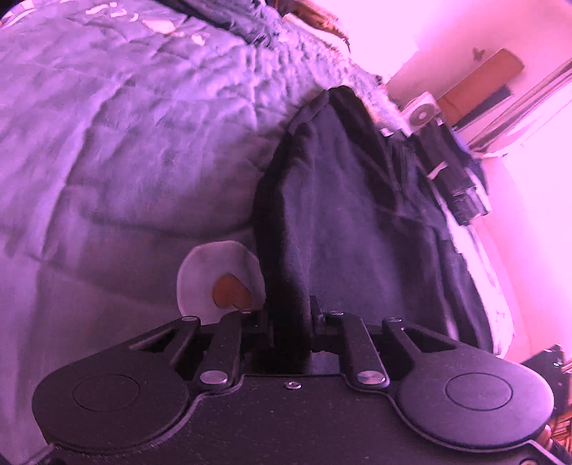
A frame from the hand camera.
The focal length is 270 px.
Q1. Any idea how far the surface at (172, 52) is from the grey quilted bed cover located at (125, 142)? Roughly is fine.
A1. 7 inches

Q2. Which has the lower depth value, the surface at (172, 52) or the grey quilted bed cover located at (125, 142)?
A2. the grey quilted bed cover located at (125, 142)

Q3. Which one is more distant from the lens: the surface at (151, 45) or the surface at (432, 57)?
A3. the surface at (432, 57)

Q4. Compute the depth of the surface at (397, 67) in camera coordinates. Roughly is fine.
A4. 65 inches

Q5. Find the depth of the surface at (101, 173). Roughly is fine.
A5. 5 inches

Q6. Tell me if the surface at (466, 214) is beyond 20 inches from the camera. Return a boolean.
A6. true

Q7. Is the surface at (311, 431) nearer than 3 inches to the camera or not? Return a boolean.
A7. true

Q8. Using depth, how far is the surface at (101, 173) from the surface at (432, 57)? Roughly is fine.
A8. 93 inches

